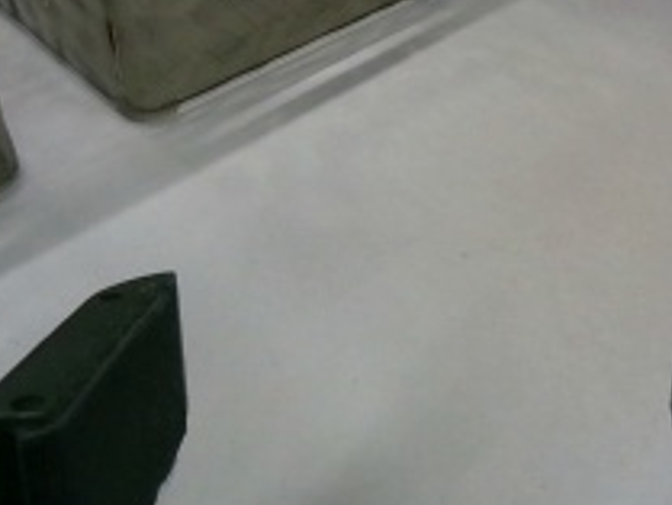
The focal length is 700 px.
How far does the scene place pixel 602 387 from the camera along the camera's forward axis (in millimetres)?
167

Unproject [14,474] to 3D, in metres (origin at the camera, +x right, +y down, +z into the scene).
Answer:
(-0.029, 0.020, 0.064)

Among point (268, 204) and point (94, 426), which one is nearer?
point (94, 426)

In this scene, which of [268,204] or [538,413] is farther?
[268,204]

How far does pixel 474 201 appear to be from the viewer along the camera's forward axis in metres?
0.206

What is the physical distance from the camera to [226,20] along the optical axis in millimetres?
209

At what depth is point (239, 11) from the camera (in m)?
0.210

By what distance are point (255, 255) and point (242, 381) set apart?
3.8 centimetres

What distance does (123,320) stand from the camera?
0.273 feet

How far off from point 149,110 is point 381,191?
74mm

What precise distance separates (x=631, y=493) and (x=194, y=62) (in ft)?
0.540

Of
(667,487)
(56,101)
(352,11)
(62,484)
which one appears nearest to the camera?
(62,484)

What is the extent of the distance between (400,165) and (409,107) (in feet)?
0.096

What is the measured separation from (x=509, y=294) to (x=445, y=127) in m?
0.069

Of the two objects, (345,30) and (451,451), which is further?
(345,30)

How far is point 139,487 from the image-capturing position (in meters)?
0.082

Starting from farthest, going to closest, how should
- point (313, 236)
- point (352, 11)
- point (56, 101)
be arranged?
point (352, 11), point (56, 101), point (313, 236)

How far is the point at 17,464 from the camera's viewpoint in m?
0.064

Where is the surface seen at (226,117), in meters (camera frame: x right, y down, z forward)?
(-0.034, -0.042, 0.220)

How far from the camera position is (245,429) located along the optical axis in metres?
0.153

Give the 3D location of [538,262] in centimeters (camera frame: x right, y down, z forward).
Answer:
(5.7, 0.3, 19.2)

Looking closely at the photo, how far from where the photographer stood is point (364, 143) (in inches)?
8.59

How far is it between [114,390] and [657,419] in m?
0.136
